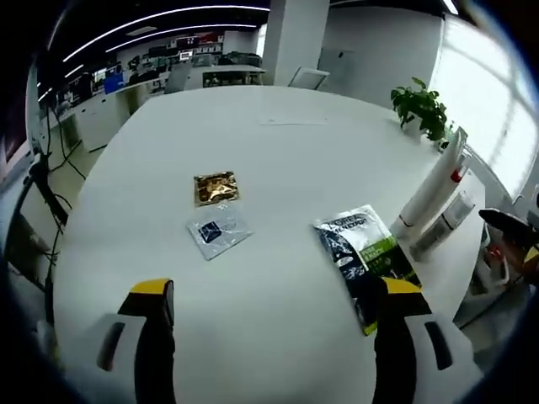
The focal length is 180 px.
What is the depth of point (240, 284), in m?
0.164
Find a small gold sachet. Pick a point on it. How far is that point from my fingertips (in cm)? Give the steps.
Where the fingertips would meet: pixel (270, 270), depth ≈ 12.4 cm
Small gold sachet: pixel (216, 187), depth ≈ 25.6 cm
Forward = object depth - fingertip depth = 25.6 - 12.4 = 13.2 cm
Right of the fingertips ≈ -8.3 cm
Down from the fingertips ≈ -7.2 cm
Straight-line distance = sqrt(forward^2 + right^2 + down^2) = sqrt(13.2^2 + (-8.3)^2 + (-7.2)^2) = 17.2 cm
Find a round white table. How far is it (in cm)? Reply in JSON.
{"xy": [278, 143], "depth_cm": 37.0}
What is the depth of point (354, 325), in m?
0.139
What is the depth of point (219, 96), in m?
0.636
